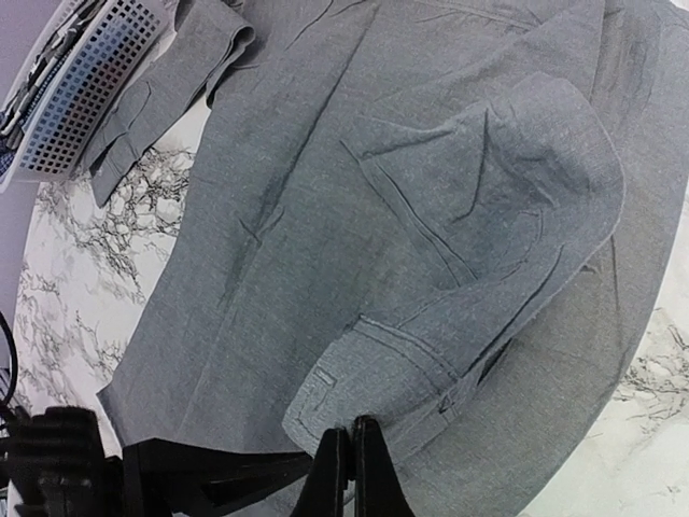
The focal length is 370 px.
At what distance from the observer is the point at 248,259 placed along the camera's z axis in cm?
28.4

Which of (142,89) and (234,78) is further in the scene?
(142,89)

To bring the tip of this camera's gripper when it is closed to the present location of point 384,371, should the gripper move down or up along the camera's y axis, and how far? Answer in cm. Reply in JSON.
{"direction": "up", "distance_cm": 2.0}

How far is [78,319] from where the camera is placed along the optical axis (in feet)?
1.24

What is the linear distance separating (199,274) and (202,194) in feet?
0.22

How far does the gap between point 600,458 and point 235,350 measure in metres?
0.27

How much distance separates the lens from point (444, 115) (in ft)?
0.79

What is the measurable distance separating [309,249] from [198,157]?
0.13 metres

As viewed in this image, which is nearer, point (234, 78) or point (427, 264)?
point (427, 264)

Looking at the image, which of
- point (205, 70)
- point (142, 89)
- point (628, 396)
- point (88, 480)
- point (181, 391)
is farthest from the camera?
point (142, 89)

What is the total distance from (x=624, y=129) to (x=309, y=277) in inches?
9.81

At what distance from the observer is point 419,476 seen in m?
0.21

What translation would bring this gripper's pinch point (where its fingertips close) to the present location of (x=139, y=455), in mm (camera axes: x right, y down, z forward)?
(-88, 36, 38)

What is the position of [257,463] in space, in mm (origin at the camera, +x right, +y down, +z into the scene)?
(-35, 93, 147)

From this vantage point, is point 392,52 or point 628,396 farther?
point 392,52

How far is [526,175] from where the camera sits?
14.6 centimetres

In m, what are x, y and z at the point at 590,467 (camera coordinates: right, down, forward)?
(0.162, 0.135, 0.170)

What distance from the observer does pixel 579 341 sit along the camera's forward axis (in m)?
0.18

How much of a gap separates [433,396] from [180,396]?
26.9 centimetres

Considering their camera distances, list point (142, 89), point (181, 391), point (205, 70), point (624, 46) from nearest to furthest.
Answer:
point (624, 46) < point (181, 391) < point (205, 70) < point (142, 89)

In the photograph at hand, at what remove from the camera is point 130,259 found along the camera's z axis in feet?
1.14

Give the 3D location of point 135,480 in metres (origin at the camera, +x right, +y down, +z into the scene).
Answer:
(-0.085, 0.095, 0.121)

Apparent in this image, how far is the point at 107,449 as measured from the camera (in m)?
0.33

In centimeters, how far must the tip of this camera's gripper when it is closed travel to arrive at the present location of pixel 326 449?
1.7

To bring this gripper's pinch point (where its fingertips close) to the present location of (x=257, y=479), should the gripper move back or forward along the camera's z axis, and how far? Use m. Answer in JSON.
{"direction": "forward", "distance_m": 0.066}

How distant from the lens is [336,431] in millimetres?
86

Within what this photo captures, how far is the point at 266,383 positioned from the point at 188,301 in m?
0.10
